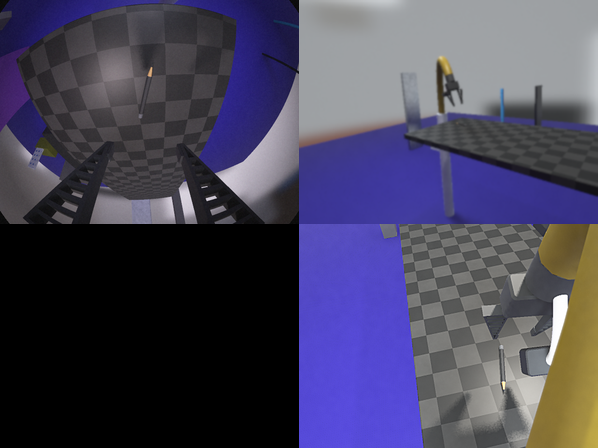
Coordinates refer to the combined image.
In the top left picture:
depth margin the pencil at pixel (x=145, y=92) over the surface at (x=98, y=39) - 0.06 metres
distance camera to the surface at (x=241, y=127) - 1.91 metres
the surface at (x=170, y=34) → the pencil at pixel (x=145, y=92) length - 0.11 metres
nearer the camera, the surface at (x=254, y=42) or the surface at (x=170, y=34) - The surface at (x=170, y=34)
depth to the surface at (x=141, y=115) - 0.24 metres
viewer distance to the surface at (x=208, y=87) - 0.22 metres
